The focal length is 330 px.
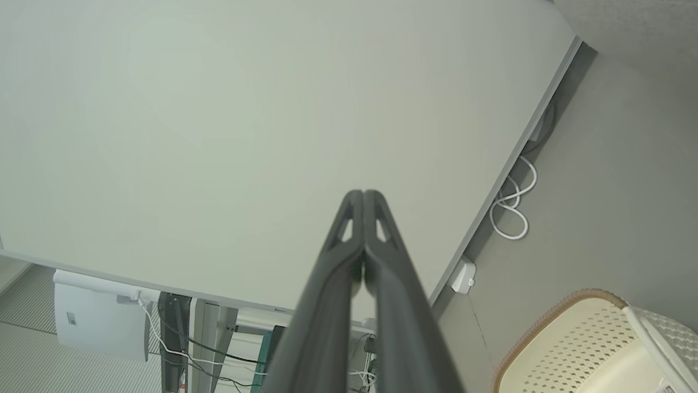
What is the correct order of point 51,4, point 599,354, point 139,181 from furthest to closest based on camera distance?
1. point 139,181
2. point 51,4
3. point 599,354

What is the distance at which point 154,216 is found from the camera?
2.646ft

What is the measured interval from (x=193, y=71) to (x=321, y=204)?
0.39m

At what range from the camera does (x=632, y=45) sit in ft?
0.80

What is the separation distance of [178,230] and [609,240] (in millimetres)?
928

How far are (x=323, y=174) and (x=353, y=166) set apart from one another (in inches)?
2.87

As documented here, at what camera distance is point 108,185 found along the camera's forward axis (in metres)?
0.76

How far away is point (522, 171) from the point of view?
2.593ft

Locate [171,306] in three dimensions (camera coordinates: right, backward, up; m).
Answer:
(-0.543, -1.017, -0.335)

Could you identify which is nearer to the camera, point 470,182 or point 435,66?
point 435,66

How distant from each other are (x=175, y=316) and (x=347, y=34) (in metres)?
0.97

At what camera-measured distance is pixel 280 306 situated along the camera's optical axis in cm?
97.3

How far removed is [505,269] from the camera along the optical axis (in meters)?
0.78

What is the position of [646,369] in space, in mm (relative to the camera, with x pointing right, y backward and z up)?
(412, -414, -242)

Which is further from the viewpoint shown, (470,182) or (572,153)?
(470,182)

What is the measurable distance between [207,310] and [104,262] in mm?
329

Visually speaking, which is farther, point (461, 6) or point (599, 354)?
point (461, 6)

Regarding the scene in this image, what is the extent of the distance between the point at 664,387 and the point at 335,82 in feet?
2.31

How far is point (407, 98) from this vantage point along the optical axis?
0.66 m

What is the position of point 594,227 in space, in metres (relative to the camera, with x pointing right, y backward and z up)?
(0.449, -0.560, -0.058)

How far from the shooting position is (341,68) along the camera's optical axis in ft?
2.06

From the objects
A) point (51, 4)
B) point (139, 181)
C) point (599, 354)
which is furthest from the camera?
point (139, 181)

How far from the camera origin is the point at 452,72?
630mm
